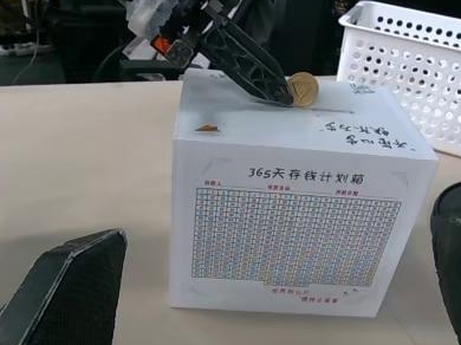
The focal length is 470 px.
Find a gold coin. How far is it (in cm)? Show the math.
Location: (303, 85)
Opposite edges: (299, 72), (310, 105)
Apparent span = sqrt((310 - 299)**2 + (105 - 72)**2) = 35 px
True span ~ 2.3 cm
Distance from the camera = focal length * true span / apparent span = 470 * 2.3 / 35 = 30.9 cm
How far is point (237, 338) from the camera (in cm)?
33.3
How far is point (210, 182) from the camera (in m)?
0.289
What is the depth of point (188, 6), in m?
0.286
